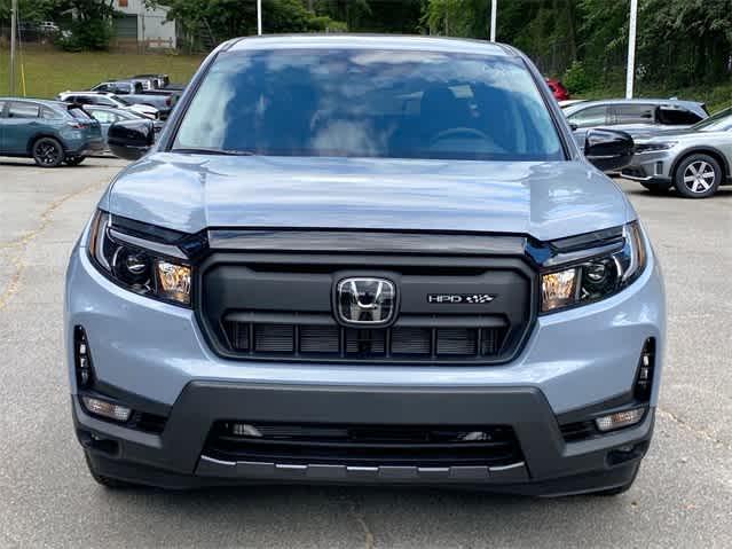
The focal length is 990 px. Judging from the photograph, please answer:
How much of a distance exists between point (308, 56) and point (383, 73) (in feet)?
1.24

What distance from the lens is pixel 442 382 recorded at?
294cm

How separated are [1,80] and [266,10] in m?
18.5

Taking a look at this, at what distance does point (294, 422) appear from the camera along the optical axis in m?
2.94

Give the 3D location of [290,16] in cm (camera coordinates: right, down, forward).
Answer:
(-514, -1752, 6718)

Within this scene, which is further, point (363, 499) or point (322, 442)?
point (363, 499)

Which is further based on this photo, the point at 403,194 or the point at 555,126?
the point at 555,126

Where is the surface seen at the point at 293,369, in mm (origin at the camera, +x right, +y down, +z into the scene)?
(-217, 286, 2969)

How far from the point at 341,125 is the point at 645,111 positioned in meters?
15.8

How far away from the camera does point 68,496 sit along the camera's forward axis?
12.2 feet

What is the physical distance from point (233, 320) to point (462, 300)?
704 mm

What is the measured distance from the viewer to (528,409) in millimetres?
2957

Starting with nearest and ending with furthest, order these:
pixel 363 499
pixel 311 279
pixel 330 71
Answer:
pixel 311 279, pixel 363 499, pixel 330 71

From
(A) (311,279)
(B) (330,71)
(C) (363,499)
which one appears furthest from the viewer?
(B) (330,71)

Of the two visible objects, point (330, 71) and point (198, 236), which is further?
point (330, 71)

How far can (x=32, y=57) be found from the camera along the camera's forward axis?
65800 mm

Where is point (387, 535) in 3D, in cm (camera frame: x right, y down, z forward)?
(8, 91, 343)

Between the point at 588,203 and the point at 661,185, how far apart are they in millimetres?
12688

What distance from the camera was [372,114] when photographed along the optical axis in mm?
4332

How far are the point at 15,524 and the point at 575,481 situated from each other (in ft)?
6.40

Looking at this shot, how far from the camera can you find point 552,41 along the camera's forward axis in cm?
4929

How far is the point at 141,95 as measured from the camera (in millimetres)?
36620

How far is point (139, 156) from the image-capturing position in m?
4.80
